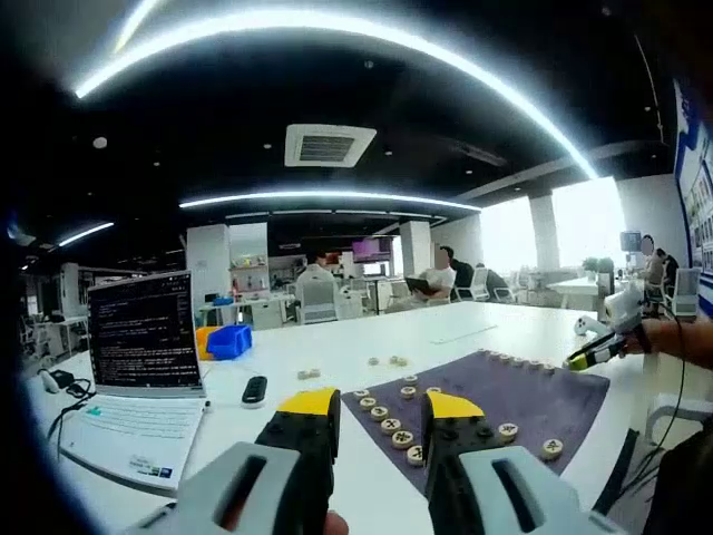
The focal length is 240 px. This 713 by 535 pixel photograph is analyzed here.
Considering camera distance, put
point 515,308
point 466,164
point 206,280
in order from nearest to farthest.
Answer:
point 515,308 → point 466,164 → point 206,280

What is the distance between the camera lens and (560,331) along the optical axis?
581 millimetres

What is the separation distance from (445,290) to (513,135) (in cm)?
242.0

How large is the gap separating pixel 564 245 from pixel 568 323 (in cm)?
445.9

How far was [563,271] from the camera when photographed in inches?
142.45

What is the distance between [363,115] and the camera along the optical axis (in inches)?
79.91

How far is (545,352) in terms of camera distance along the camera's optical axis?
459mm

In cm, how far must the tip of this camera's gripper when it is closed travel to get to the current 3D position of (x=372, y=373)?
40.9

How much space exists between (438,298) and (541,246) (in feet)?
10.99

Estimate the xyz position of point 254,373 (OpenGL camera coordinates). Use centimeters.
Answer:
(-29.8, -21.7, -50.9)

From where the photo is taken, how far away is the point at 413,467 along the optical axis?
0.21 metres

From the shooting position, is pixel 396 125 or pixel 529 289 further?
pixel 529 289

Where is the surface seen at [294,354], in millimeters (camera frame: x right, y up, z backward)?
(-238, -205, -666)

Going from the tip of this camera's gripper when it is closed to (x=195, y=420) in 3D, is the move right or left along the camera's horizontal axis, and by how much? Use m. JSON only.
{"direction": "left", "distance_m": 0.287}

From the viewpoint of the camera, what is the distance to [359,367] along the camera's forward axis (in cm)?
55.0

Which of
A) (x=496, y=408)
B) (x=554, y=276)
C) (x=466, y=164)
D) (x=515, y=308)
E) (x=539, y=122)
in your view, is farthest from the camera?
(x=554, y=276)

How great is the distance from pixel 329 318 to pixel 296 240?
3.68 metres

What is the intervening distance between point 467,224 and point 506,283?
99.26 inches

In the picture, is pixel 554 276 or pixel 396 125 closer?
pixel 396 125

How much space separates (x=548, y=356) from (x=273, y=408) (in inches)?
24.08

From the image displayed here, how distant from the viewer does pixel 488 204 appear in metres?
5.15

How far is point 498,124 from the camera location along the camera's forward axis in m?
2.12

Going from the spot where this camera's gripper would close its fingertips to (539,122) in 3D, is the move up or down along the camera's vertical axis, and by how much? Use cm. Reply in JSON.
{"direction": "up", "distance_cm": 186.1}

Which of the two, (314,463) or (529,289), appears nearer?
(314,463)

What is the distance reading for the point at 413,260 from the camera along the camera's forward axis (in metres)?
6.69

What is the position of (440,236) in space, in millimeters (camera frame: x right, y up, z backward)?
(2043, 1529, -6845)

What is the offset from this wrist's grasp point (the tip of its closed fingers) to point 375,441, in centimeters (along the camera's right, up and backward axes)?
(0.6, -15.5, -14.1)
